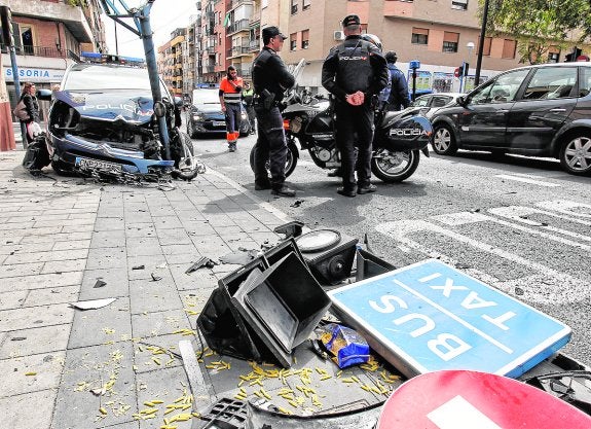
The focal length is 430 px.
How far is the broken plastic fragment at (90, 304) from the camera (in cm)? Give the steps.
Edges: (70, 305), (115, 300)
Actual size ≈ 30.0 cm
Size in the image = √((115 - 70)² + (305 - 300)²) = 45 px
Depth = focal length × actual size / size in the image = 430 × 30.0 / 45 = 286.7 cm
